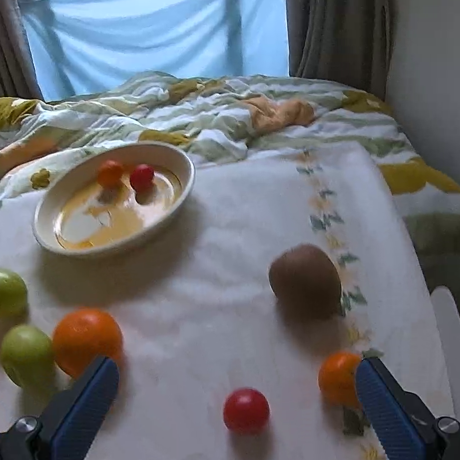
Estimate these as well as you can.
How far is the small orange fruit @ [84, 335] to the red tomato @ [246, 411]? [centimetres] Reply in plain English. The direct distance between the small orange fruit @ [84, 335] and the red tomato @ [246, 411] works out to 12.4 centimetres.
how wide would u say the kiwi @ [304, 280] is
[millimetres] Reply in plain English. The breadth of the kiwi @ [304, 280] is about 51 millimetres.
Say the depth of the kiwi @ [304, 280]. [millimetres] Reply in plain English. The kiwi @ [304, 280] is at a depth of 227 millimetres.
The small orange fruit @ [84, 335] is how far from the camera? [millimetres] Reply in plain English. In this image, the depth of the small orange fruit @ [84, 335] is roughly 199 millimetres.
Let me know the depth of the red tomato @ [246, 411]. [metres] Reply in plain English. The distance from the camera to the red tomato @ [246, 411] is 0.183 metres.
